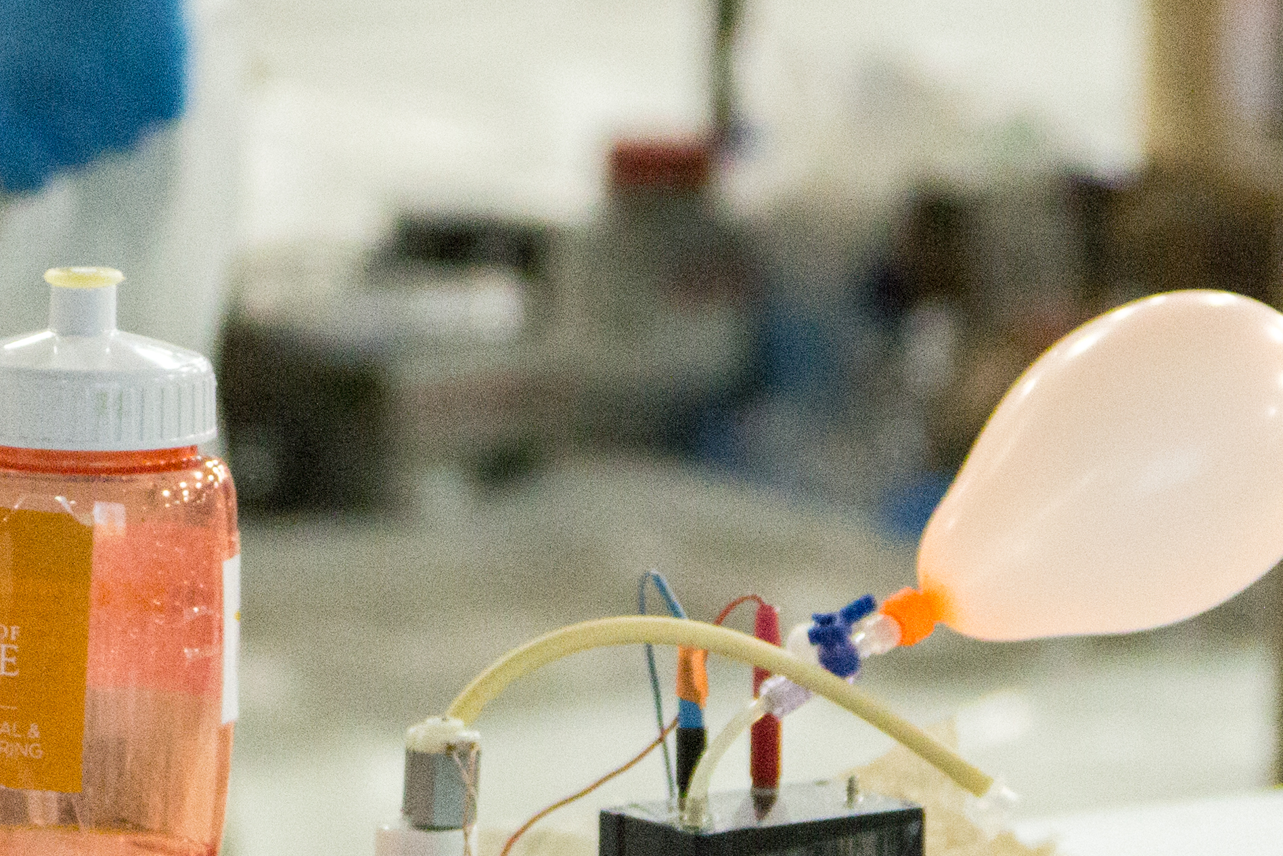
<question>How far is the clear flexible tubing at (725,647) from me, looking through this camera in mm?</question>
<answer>Around 1234 millimeters</answer>
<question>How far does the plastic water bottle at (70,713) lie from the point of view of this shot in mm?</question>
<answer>Around 1163 millimeters</answer>
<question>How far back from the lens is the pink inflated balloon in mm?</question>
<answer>Around 1253 millimeters</answer>
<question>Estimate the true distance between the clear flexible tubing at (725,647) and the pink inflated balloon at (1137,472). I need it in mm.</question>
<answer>Around 124 millimeters</answer>
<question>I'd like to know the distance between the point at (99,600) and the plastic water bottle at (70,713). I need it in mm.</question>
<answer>Around 29 millimeters</answer>
